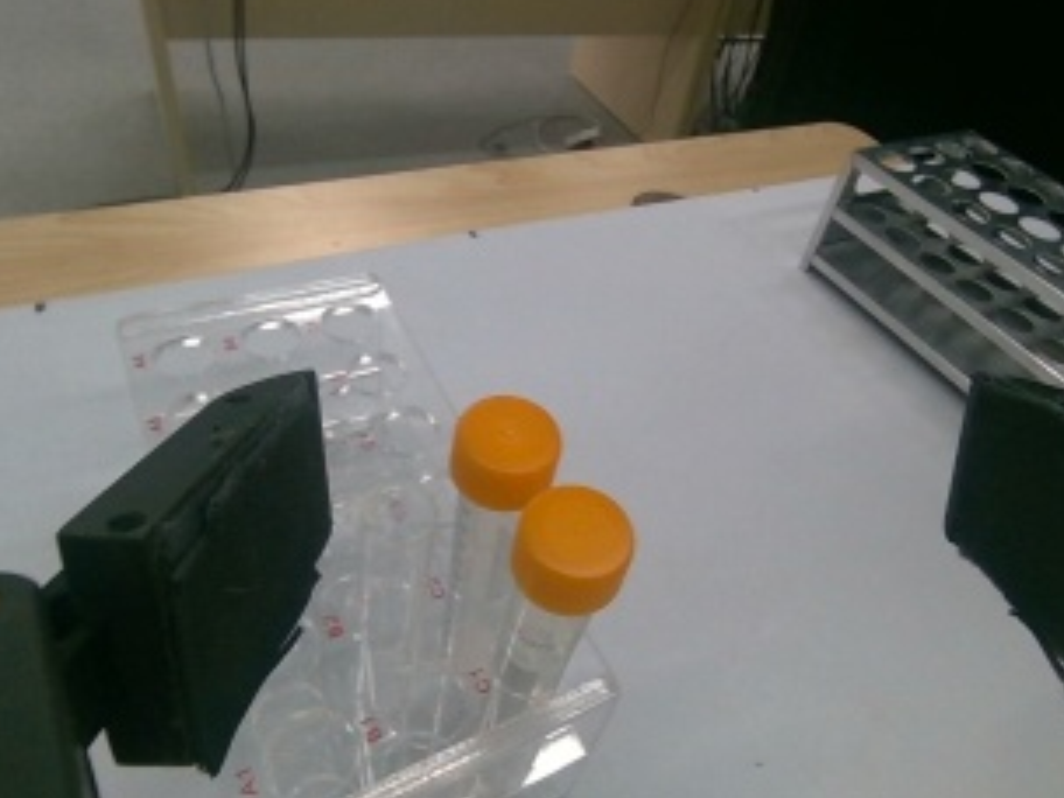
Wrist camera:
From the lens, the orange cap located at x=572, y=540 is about 13.1 cm away.
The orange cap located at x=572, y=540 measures 2.0 cm across.
